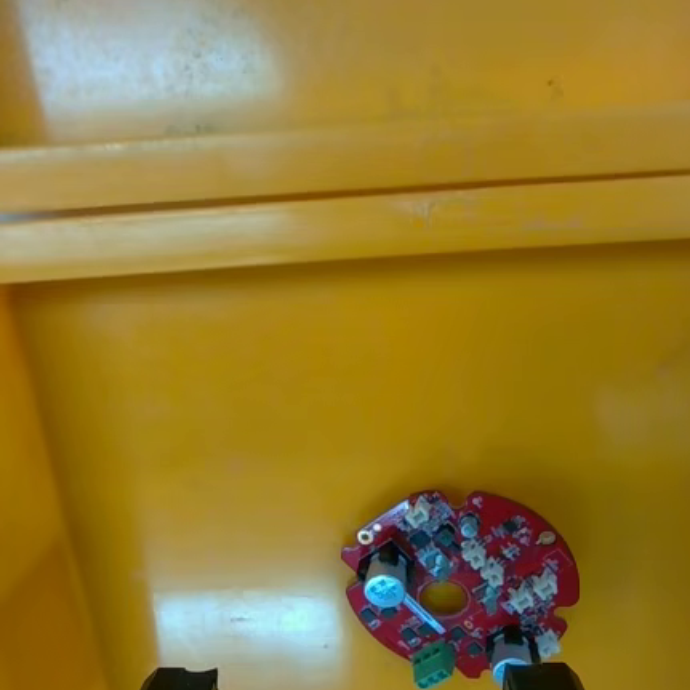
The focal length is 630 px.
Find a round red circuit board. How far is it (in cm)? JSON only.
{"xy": [458, 588], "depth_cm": 25.6}
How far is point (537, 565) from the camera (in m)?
0.24
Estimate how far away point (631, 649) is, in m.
0.27
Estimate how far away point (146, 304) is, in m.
0.23
